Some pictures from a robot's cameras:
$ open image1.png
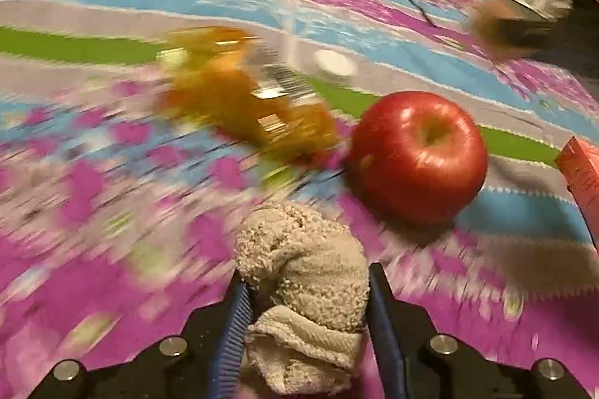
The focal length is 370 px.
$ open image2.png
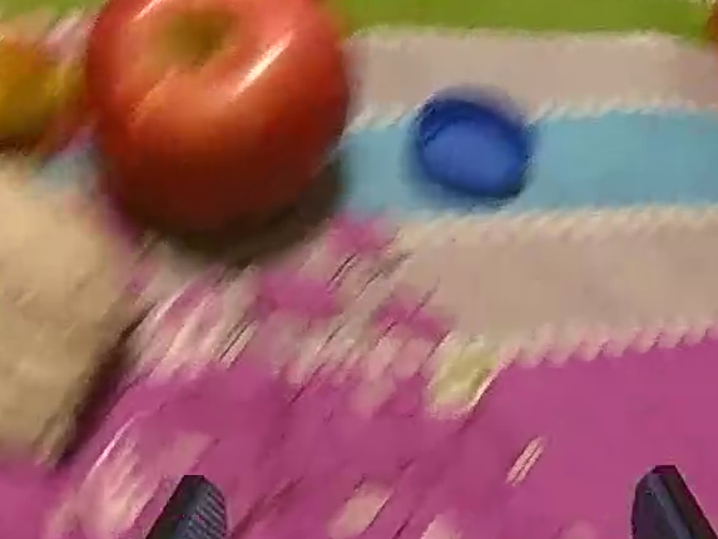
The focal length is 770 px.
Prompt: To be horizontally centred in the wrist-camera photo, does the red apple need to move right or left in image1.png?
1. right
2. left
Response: 2.

